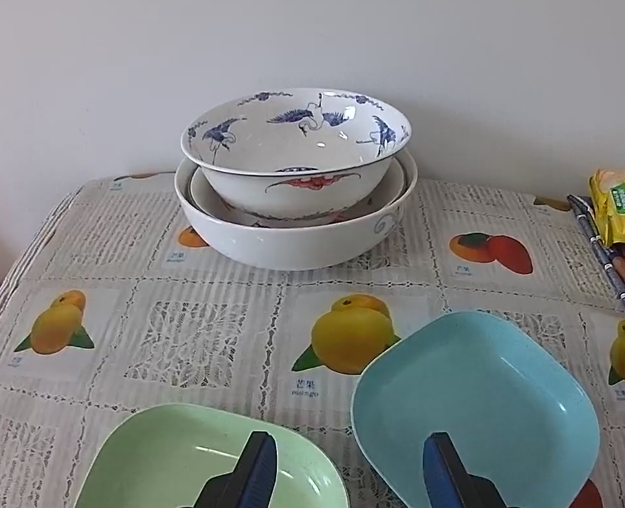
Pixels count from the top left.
Distance between the surface at (294, 394) and the surface at (520, 252) please
Report lengths in cm. 25.6 cm
please estimate depth for the surface at (37, 350)
Report lengths in cm. 26.6 cm
Estimate the true distance between the surface at (477, 37) and the surface at (37, 350). Report lengths in cm. 49.5 cm
Distance between the surface at (574, 406) and the surface at (334, 74) please
Report lengths in cm. 36.6 cm
Need depth of the surface at (184, 169) from the camera. Report lengths in cm. 32.4 cm
is the surface at (334, 74) further away than 22 cm from cam yep
which is deeper the surface at (294, 394) or the surface at (520, 252) the surface at (520, 252)
